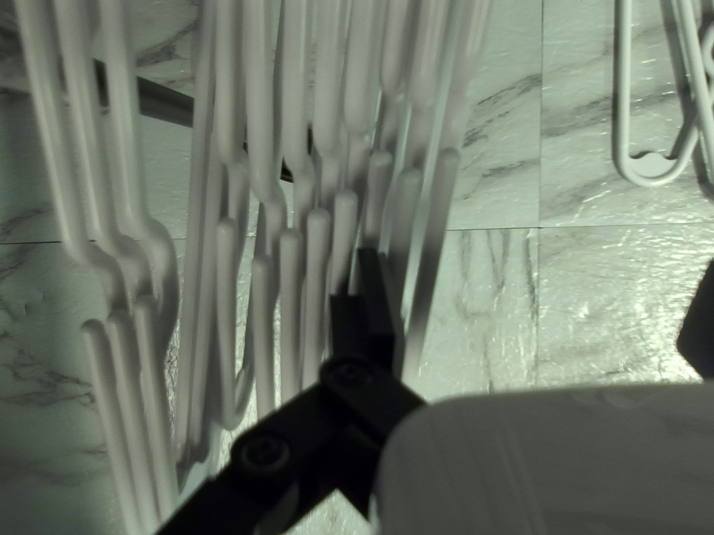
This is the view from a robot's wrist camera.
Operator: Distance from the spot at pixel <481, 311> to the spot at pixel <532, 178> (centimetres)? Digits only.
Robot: 9.0
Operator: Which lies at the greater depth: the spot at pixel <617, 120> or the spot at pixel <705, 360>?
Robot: spot at pixel <617, 120>
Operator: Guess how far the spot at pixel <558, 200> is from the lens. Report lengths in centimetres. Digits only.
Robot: 35.2
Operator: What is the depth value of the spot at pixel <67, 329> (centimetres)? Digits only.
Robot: 40.5
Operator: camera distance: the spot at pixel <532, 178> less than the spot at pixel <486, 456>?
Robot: No
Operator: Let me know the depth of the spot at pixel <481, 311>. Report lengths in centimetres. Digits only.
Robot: 36.7
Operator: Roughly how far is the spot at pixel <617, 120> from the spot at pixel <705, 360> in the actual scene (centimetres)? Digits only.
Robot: 22.9
